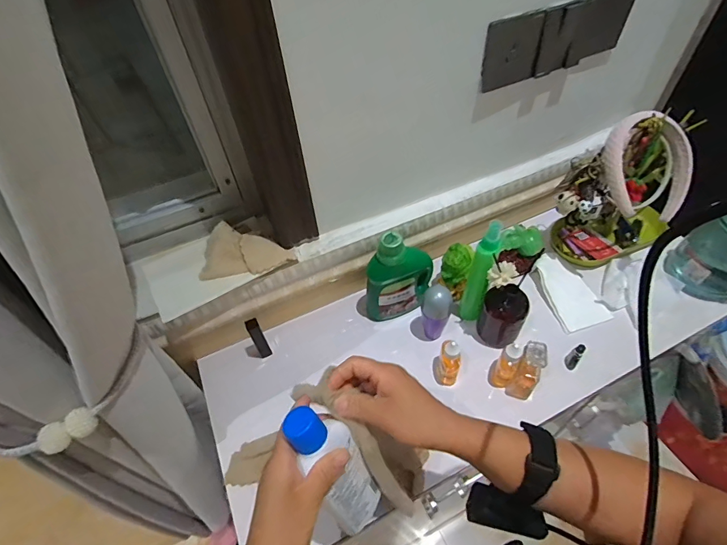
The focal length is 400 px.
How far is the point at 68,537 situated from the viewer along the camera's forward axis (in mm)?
1248

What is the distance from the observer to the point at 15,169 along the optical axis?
8.49 inches

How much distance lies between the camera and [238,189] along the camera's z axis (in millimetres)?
629

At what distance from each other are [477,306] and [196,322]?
1.427ft

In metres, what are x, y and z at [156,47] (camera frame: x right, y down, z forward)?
(-0.240, -0.261, 0.464)

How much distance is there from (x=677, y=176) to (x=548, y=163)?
0.648ft

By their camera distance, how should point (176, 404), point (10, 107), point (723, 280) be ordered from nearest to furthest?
point (10, 107)
point (176, 404)
point (723, 280)

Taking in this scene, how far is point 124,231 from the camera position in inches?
23.53

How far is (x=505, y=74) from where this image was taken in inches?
22.38

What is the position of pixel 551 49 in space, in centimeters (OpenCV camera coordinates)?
(27.3, -32.3, 57.5)

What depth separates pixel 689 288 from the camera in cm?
69.1

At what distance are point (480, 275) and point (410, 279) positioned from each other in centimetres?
11.1

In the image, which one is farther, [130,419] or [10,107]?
[130,419]

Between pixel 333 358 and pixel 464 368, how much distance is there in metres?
0.210

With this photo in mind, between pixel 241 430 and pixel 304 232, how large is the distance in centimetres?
30.8

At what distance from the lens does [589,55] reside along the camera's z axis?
62.8 centimetres

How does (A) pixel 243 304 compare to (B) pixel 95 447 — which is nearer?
(B) pixel 95 447

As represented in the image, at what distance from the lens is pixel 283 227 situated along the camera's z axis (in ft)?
1.985

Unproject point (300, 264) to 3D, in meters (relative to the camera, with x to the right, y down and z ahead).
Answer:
(-0.099, -0.013, 0.627)

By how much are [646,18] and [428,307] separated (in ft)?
2.123

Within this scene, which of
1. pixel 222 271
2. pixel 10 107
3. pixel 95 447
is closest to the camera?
pixel 10 107

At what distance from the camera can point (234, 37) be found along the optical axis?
398mm

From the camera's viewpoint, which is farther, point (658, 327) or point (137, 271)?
point (658, 327)
